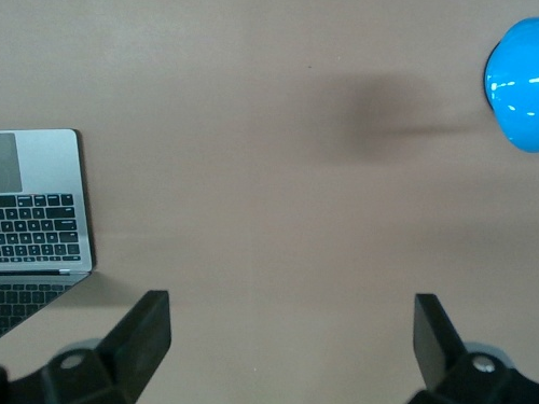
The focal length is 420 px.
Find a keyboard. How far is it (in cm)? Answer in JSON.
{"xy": [19, 228], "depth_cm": 59.7}
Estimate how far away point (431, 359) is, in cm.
12.5
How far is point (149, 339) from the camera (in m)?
0.133
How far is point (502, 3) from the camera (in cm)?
56.4
